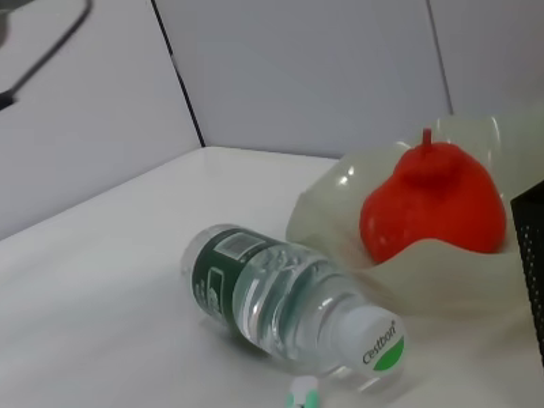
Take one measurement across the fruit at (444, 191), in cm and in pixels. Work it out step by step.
Physical span ≈ 7.6 cm
Endpoints: (366, 198), (495, 188)
Apparent span = sqrt((495 - 366)^2 + (198 - 188)^2) = 129 px
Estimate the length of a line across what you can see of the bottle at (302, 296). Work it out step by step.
Physical span ≈ 6.0 cm
Endpoints: (264, 349), (329, 260)
Apparent span = sqrt((329 - 264)^2 + (349 - 260)^2) = 110 px
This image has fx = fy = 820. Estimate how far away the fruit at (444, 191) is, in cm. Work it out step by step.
Distance = focal length * physical span / apparent span = 820 * 7.6 / 129 = 48.3 cm
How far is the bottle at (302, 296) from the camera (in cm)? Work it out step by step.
Distance = focal length * physical span / apparent span = 820 * 6.0 / 110 = 44.7 cm
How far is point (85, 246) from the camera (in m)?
0.766
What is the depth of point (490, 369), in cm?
39.5
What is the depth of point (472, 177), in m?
0.485
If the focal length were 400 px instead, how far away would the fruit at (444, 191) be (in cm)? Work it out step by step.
Distance = focal length * physical span / apparent span = 400 * 7.6 / 129 = 23.6 cm
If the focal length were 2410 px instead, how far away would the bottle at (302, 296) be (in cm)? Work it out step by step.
Distance = focal length * physical span / apparent span = 2410 * 6.0 / 110 = 131.5 cm
